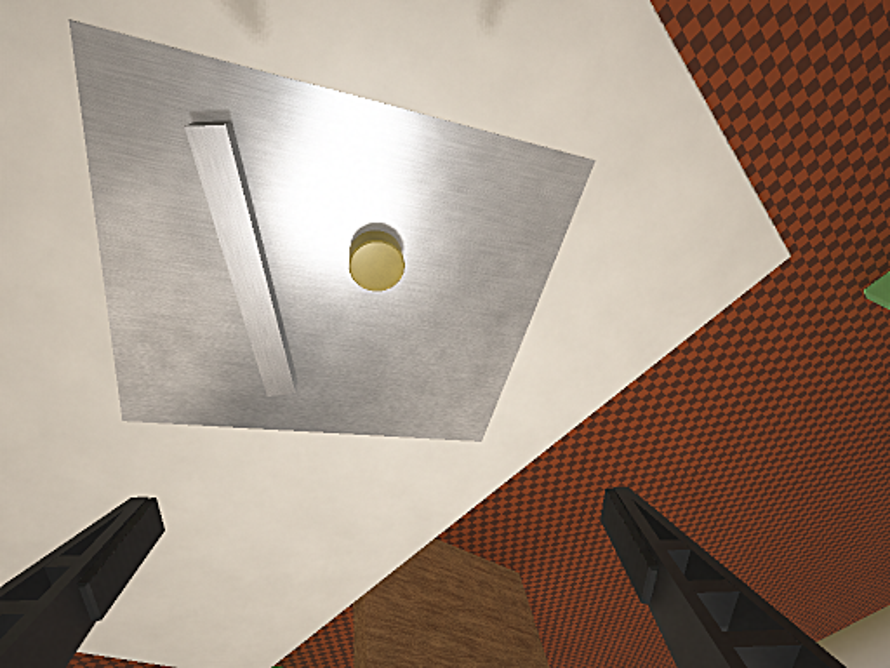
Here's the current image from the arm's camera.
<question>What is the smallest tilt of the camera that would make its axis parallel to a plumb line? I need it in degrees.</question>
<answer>34</answer>
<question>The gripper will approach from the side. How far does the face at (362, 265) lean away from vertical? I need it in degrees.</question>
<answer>90</answer>
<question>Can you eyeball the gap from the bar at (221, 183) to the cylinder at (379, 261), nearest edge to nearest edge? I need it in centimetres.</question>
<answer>6.2</answer>
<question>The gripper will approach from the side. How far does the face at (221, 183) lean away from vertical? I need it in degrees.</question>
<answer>90</answer>
